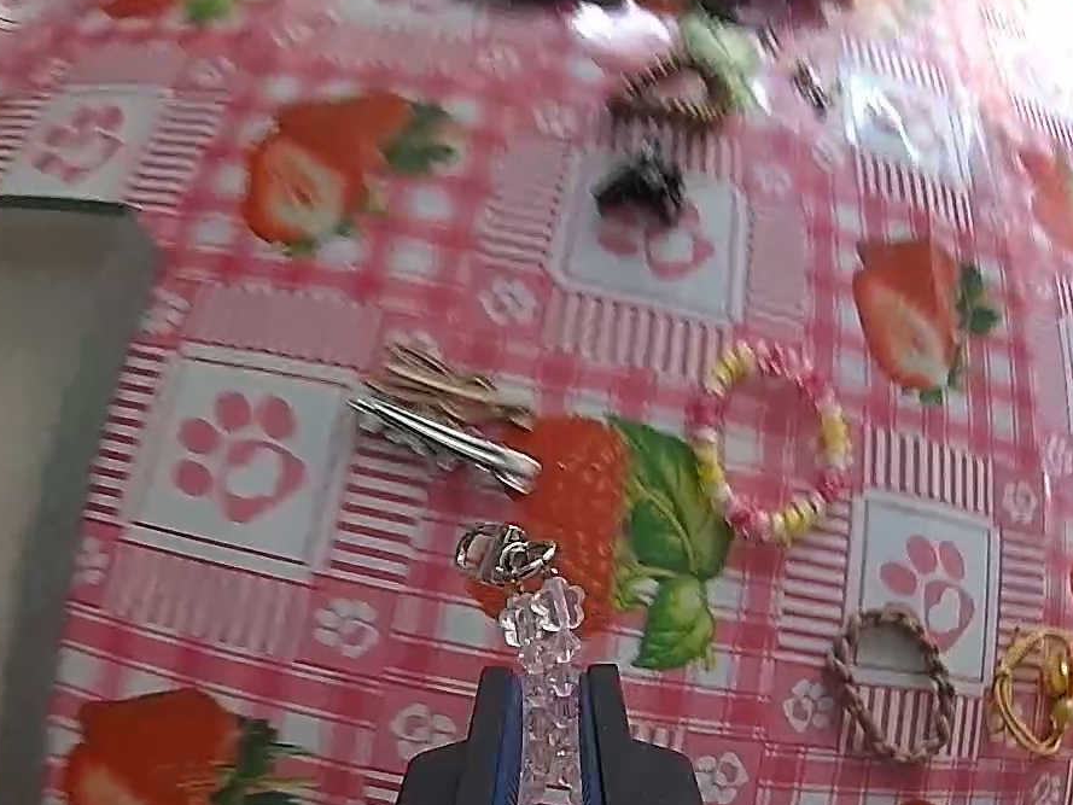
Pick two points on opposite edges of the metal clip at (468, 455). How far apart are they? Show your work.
Actual span ≈ 6.6 cm
Edges: (353, 408), (534, 483)
Span in the image = sqrt((534 - 353)^2 + (483 - 408)^2) = 196 px
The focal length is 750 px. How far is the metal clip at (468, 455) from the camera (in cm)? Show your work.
Distance from the camera = focal length * actual span / span in the image = 750 * 6.6 / 196 = 25.3 cm
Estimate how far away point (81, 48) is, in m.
0.267
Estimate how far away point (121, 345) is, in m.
0.226
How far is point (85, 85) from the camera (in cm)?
26.2
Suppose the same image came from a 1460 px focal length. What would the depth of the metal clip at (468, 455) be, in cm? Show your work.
Distance from the camera = focal length * actual span / span in the image = 1460 * 6.6 / 196 = 49.2 cm
